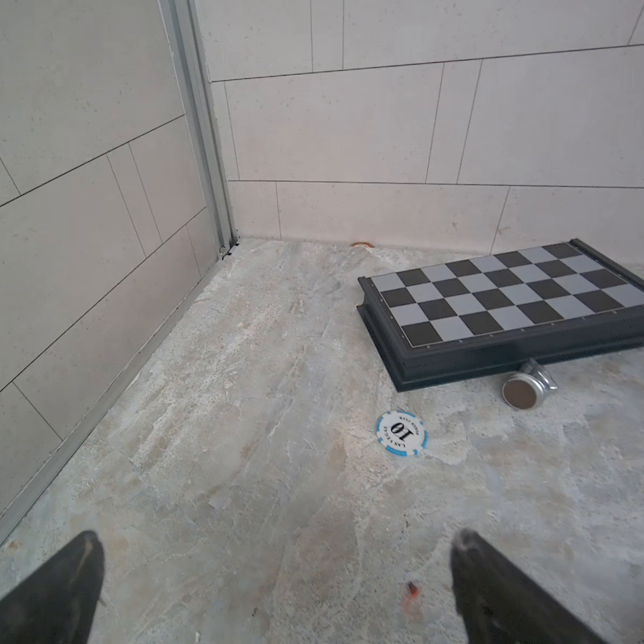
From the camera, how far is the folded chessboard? Around 13.3 inches.
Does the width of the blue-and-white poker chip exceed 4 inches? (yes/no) No.
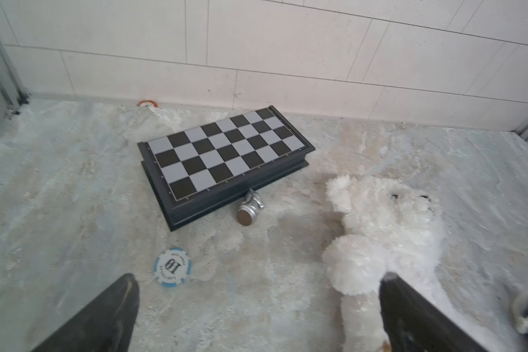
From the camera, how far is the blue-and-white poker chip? Around 11.3 inches.
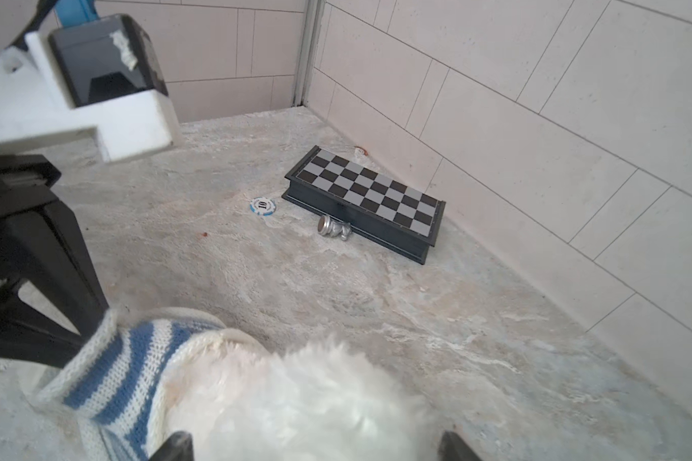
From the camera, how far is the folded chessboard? Around 21.5 inches.
